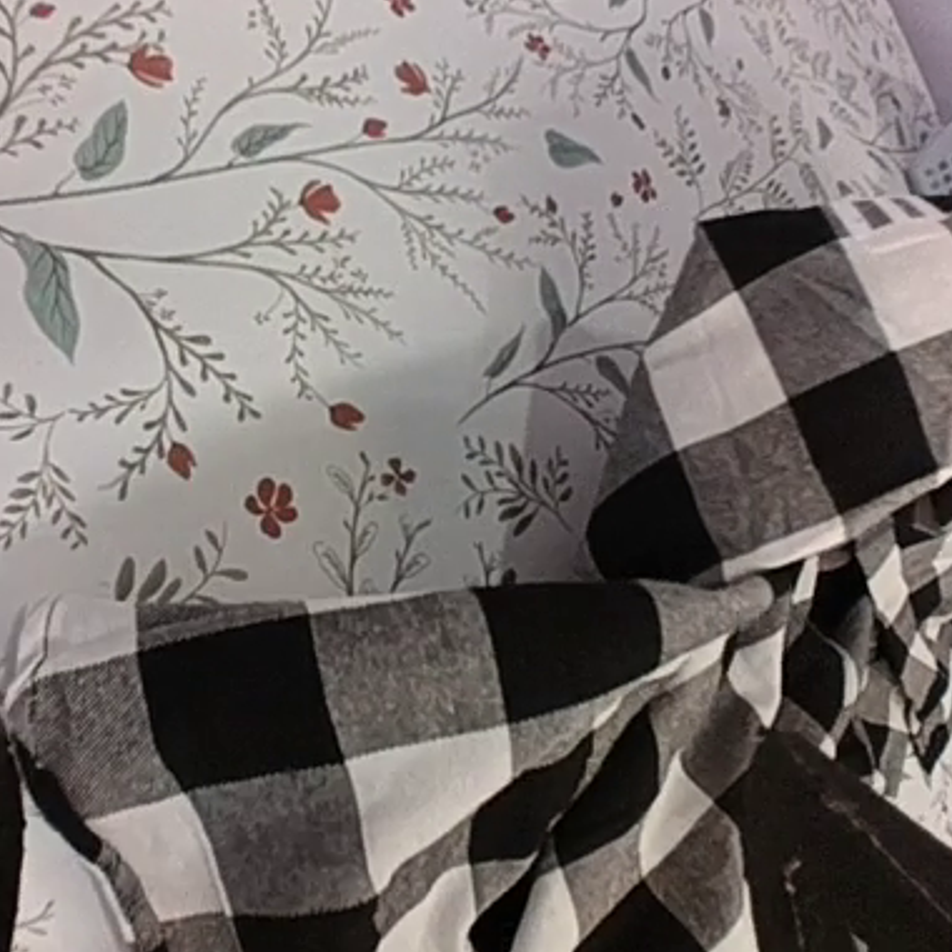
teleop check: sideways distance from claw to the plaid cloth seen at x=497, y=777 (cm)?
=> Right 2.7 centimeters
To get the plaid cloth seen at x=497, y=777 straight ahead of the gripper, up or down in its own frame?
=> Down
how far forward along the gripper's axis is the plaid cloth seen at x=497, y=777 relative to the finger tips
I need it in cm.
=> 6.0 centimeters
